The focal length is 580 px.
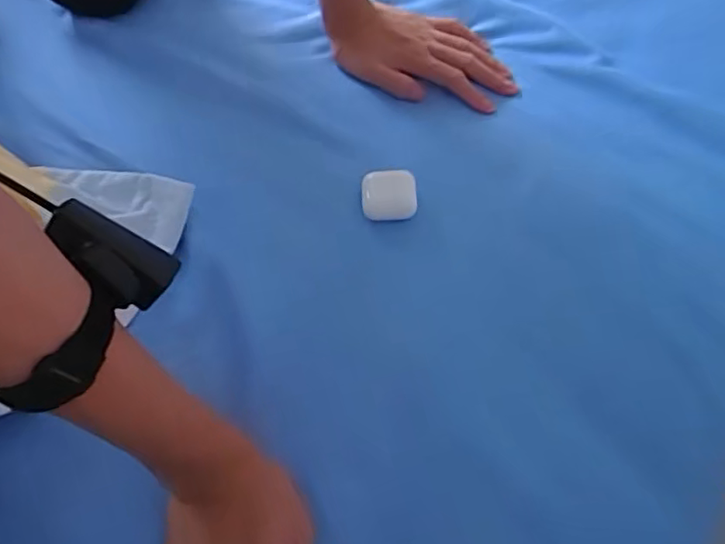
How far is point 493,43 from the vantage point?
1.892ft

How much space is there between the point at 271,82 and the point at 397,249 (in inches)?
8.43

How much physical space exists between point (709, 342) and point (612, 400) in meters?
0.087

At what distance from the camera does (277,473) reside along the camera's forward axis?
0.391 meters

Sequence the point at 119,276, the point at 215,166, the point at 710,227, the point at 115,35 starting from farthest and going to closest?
the point at 115,35 → the point at 215,166 → the point at 710,227 → the point at 119,276

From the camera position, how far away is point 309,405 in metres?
0.429

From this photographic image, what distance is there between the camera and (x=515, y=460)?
39.5 cm

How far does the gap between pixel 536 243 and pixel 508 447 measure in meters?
0.170

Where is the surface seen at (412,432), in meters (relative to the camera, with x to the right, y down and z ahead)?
(0.037, 0.117, 0.418)

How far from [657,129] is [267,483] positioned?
0.455 meters

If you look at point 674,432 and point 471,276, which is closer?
point 674,432

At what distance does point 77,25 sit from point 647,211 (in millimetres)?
562

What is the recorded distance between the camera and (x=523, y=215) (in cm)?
48.9

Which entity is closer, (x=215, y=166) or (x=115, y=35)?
(x=215, y=166)

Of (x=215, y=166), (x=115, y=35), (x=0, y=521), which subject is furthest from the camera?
(x=115, y=35)

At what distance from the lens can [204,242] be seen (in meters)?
0.477

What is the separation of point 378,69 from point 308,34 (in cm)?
8.5

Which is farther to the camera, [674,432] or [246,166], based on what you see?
[246,166]

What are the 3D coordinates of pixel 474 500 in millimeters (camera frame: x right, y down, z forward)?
(77, 155, 388)

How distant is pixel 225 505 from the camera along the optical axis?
0.365m

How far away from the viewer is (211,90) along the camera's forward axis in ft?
1.852

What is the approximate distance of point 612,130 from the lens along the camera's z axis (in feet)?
1.731

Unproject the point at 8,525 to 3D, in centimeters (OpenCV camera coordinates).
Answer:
(-22.7, 16.5, 38.8)
